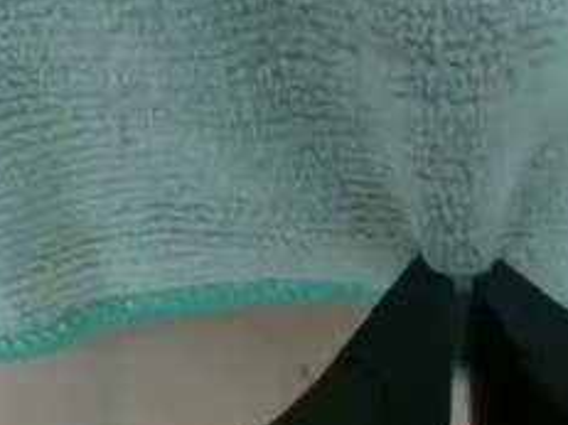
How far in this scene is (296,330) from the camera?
0.542ft

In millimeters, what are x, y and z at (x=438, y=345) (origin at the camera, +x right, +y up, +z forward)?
(15, -13, 77)

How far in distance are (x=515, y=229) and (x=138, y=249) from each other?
0.064m

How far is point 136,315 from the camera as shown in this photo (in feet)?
0.496

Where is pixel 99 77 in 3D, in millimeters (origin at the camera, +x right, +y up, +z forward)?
(-29, 21, 128)

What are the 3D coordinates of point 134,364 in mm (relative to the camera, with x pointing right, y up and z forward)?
(-29, -30, 164)

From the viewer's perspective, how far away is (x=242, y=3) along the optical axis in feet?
0.389

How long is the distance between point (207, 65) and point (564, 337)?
0.071m

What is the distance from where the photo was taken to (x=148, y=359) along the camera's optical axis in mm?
164

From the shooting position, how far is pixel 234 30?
121mm

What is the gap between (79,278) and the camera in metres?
0.144

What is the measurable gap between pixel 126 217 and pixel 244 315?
0.038 metres

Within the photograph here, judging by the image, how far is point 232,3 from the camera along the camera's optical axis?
0.390 feet

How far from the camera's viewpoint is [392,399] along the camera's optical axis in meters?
0.067

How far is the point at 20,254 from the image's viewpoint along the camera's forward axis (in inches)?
5.54
